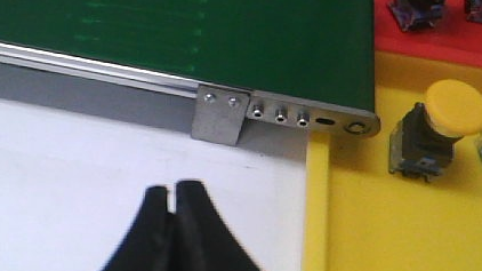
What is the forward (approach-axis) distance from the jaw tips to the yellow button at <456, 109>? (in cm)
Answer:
21.1
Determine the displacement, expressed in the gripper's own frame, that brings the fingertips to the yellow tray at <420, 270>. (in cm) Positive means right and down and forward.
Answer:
(+15.3, +17.0, +19.4)
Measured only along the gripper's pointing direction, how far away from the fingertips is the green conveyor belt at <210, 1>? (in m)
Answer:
0.282
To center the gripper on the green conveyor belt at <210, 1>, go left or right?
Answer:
right
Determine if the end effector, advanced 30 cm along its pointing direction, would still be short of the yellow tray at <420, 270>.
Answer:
no
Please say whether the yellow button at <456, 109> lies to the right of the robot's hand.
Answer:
yes
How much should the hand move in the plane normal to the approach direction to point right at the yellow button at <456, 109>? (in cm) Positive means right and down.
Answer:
(+16.5, +6.7)
